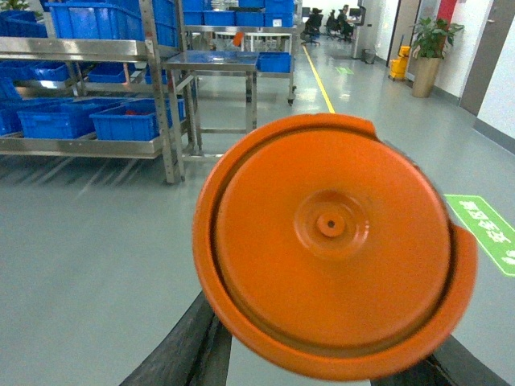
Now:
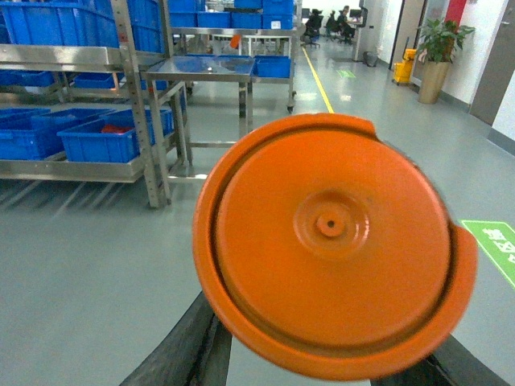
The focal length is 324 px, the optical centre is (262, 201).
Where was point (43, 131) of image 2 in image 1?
[75, 114]
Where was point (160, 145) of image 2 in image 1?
[176, 128]
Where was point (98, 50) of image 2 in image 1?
[129, 43]
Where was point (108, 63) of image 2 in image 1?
[136, 53]
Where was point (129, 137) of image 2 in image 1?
[151, 119]
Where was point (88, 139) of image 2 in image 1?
[115, 120]
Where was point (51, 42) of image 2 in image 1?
[90, 36]
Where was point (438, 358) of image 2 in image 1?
on the gripper
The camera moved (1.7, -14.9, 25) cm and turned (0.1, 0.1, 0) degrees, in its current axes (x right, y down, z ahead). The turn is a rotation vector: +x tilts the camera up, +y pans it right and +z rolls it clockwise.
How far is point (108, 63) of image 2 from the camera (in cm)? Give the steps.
Match in image 1: (136, 53)
Lens distortion: small
Corrected for the turn = (136, 53) rotated by (-0.1, -0.1, 0) degrees = (135, 54)
Parallax in x = 135 − 108 = 27 px
Pixels from centre = 135 − 262 = -127 px
Depth = (focal length × move right − pixels from centre × move ahead) / parallax = (324 × 1.7 − (-127) × 25) / 27 = (550.8 − (-3175)) / 27 = 3725.8 / 27 = 138.0 cm
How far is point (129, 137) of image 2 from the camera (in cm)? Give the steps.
Match in image 1: (151, 119)
Lens distortion: small
Corrected for the turn = (151, 119) rotated by (-0.1, -0.1, 0) degrees = (150, 120)
Parallax in x = 150 − 129 = 21 px
Pixels from centre = 150 − 262 = -112 px
Depth = (focal length × move right − pixels from centre × move ahead) / parallax = (324 × 1.7 − (-112) × 25) / 21 = (550.8 − (-2800)) / 21 = 3350.8 / 21 = 159.6 cm
